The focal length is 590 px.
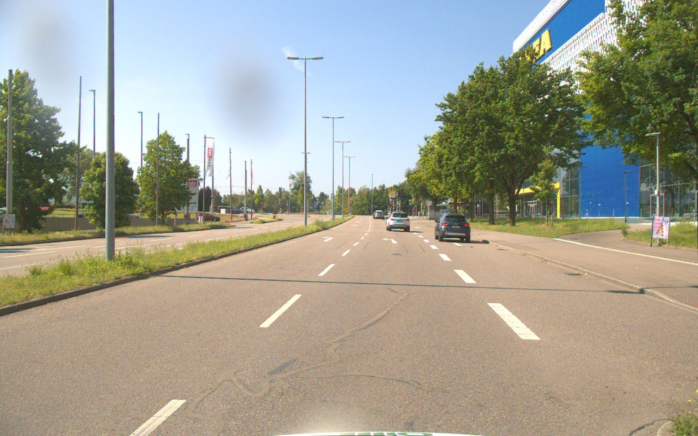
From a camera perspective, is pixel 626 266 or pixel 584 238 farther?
pixel 584 238

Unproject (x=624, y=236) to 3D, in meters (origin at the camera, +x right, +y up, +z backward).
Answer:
(13.64, -1.07, -29.65)

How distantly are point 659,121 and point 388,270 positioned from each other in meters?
22.5

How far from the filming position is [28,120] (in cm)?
3751

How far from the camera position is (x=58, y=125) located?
42.1 meters

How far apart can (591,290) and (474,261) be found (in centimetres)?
658

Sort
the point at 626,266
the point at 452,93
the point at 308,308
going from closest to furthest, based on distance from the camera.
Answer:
the point at 308,308 < the point at 626,266 < the point at 452,93

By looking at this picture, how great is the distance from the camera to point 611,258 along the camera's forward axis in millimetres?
19096

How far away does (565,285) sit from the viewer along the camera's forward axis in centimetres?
1311

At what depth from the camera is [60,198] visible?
127ft

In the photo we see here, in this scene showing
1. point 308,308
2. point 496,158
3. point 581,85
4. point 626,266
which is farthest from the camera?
point 496,158

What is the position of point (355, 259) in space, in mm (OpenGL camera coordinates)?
(29, -1338, -18153)

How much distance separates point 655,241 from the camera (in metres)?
25.8

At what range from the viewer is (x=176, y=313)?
853cm

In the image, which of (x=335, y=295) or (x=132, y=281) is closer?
(x=335, y=295)

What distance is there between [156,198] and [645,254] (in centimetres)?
5394

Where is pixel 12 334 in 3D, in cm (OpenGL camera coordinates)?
(-401, -134, -687)

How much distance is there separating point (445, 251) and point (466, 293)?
1150 centimetres

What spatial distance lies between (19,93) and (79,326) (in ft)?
122

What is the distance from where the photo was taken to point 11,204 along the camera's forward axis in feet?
119

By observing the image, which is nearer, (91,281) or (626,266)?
(91,281)

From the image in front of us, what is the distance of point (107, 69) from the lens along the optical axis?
1277 centimetres

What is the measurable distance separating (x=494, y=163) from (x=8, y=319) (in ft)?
165
